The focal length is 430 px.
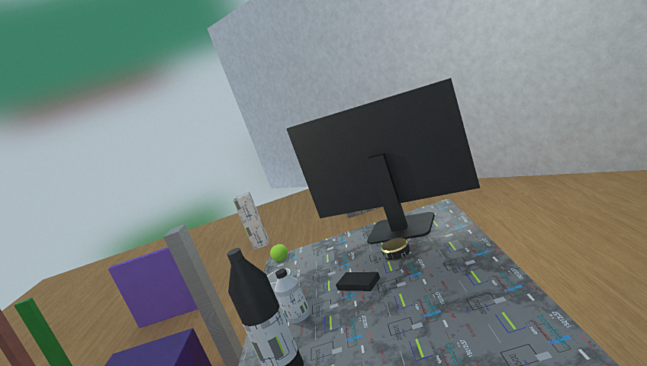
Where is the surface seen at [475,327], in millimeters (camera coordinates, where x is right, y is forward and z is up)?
(318, 892, -302)

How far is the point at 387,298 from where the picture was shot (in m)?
1.11

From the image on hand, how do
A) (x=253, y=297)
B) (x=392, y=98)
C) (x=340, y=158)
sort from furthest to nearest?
(x=340, y=158) > (x=392, y=98) > (x=253, y=297)

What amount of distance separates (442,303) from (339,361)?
27.9cm

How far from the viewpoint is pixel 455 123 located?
4.215 ft

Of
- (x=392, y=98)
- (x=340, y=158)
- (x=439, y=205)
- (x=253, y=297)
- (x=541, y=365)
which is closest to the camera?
(x=541, y=365)

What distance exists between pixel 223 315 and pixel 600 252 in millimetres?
2182

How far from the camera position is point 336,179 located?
4.900ft

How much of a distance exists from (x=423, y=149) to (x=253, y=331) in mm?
768

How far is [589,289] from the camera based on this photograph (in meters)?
2.14

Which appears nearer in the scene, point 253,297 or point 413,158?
point 253,297

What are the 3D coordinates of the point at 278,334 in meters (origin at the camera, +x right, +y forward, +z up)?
(-0.096, 0.913, -0.324)

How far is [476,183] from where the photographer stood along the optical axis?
4.356ft

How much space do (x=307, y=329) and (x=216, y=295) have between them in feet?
5.12

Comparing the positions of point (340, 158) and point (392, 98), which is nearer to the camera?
point (392, 98)

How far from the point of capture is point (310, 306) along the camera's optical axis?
120.2 centimetres

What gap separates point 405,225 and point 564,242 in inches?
65.77

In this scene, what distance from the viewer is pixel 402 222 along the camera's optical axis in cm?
143.5

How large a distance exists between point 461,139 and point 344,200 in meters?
0.45

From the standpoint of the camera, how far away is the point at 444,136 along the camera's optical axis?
4.297ft

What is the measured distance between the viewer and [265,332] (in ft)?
2.95

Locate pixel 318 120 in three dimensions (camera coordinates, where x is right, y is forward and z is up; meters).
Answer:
(-0.017, 1.436, 0.209)
